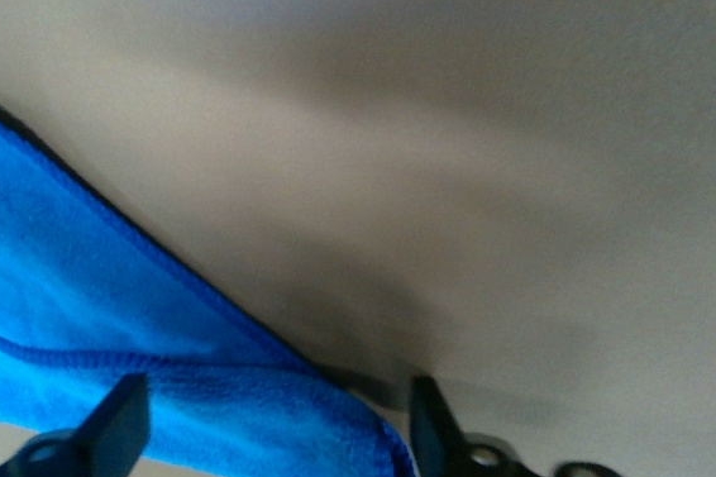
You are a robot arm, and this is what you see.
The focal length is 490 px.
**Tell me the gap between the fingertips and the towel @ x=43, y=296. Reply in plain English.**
The towel @ x=43, y=296 is located 8.5 centimetres from the end effector's fingertips.

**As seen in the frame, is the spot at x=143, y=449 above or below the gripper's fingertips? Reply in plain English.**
In the frame, the spot at x=143, y=449 is below the gripper's fingertips.

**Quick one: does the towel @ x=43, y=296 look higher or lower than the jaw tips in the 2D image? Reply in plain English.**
In the 2D image, the towel @ x=43, y=296 appears higher than the jaw tips.

